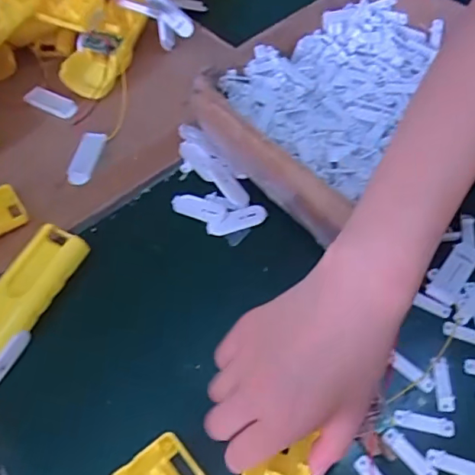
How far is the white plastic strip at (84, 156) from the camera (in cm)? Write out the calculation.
Endpoints: (97, 133), (73, 185)
Actual size ~ 5.2 cm
Apparent size = sqrt((97 - 73)**2 + (185 - 133)**2) = 57 px
Focal length ~ 510 px
Distance from the camera = focal length * actual size / apparent size = 510 * 5.2 / 57 = 46.5 cm
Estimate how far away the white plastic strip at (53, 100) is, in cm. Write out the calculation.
Endpoints: (27, 92), (75, 114)
Actual size ~ 5.3 cm
Apparent size = sqrt((75 - 27)**2 + (114 - 92)**2) = 53 px
Distance from the camera = focal length * actual size / apparent size = 510 * 5.3 / 53 = 51.0 cm
